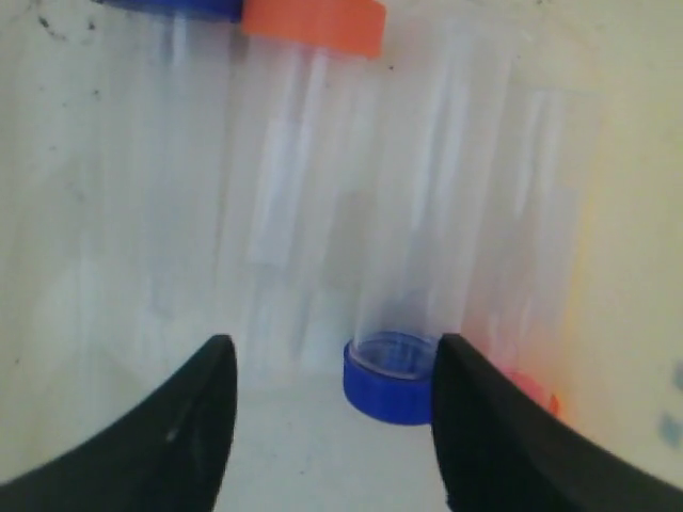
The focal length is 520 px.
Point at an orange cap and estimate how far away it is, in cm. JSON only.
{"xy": [315, 24], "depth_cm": 12.4}
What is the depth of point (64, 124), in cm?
14.6
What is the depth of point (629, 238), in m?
0.137
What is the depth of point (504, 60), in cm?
14.6
